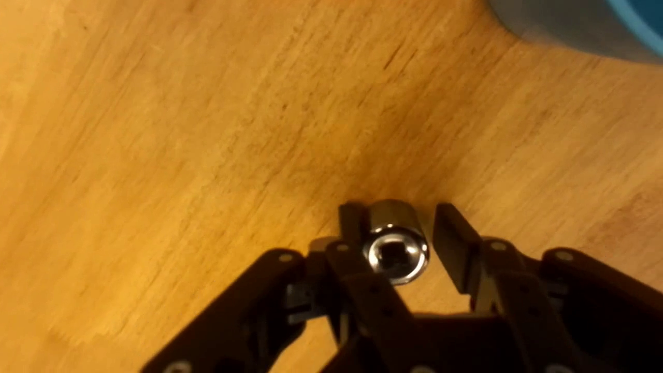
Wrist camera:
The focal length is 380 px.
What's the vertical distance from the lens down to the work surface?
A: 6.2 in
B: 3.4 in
A: 6.2 in
